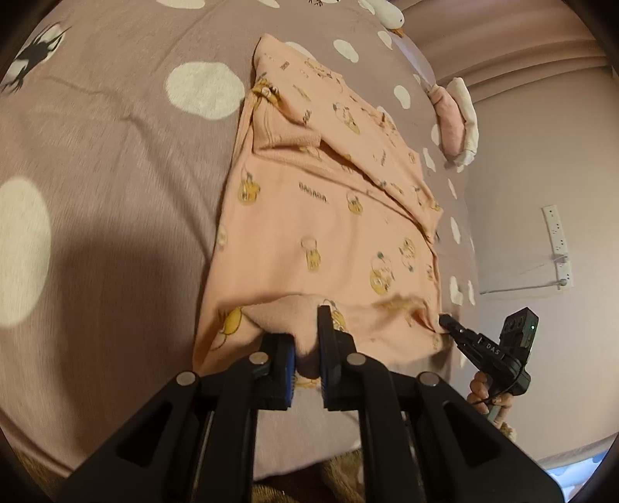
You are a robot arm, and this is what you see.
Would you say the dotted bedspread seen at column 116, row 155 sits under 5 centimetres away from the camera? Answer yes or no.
No.
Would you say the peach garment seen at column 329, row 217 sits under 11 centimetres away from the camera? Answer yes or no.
No.
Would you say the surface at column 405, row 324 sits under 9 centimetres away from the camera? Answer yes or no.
No.
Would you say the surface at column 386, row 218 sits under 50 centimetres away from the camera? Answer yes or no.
Yes.
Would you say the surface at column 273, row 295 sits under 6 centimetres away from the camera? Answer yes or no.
No.
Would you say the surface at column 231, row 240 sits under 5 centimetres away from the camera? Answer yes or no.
No.
